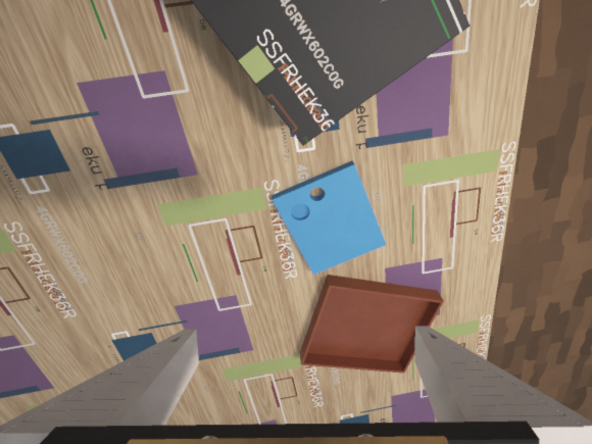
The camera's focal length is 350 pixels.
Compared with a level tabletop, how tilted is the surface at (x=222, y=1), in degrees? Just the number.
0
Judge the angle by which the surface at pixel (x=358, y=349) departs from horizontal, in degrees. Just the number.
0
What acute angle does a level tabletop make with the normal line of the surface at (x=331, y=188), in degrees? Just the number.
90
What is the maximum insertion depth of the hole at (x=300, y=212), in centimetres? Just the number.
0.5
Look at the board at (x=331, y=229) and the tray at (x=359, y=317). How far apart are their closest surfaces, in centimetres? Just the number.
1.4
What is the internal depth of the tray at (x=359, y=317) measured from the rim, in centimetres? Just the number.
1.5
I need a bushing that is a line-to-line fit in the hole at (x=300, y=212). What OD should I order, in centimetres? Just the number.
1.8
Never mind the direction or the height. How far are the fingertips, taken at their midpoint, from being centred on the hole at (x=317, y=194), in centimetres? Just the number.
4.3
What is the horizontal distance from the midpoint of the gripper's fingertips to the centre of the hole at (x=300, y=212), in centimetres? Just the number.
5.3
